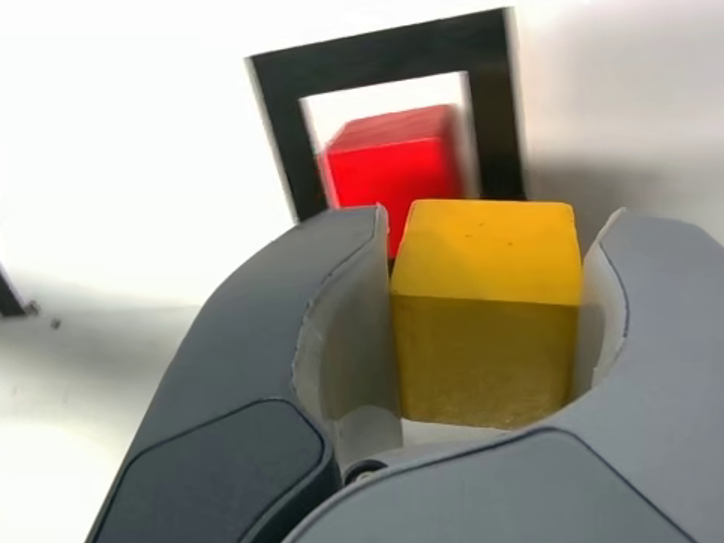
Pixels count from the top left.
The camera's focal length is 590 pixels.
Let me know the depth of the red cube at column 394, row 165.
Close to 18.7 cm.

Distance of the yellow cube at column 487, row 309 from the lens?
About 11.7 cm.

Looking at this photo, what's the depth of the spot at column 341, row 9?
The camera is 20.3 cm from the spot at column 341, row 9.

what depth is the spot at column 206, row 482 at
6.7 cm.

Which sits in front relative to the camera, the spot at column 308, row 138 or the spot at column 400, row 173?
Closer: the spot at column 400, row 173

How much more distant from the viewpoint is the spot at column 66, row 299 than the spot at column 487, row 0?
Roughly 11.8 cm farther from the camera.

